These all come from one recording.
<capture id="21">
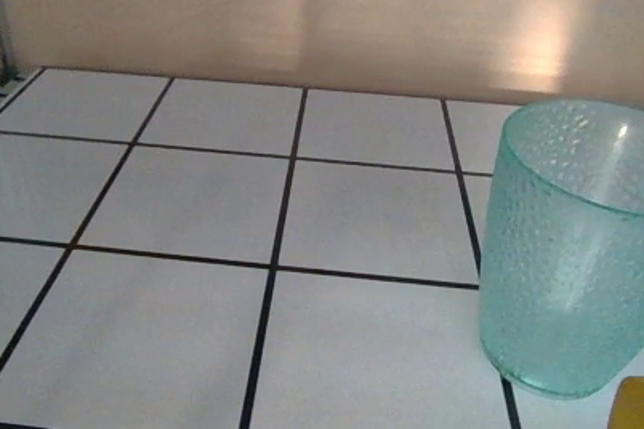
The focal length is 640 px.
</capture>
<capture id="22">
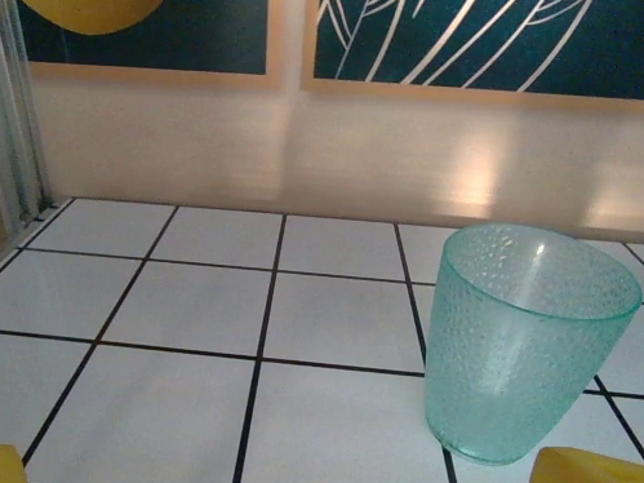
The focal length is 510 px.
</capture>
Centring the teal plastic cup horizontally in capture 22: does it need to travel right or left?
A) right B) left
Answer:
B)
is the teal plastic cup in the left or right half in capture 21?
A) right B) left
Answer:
A)
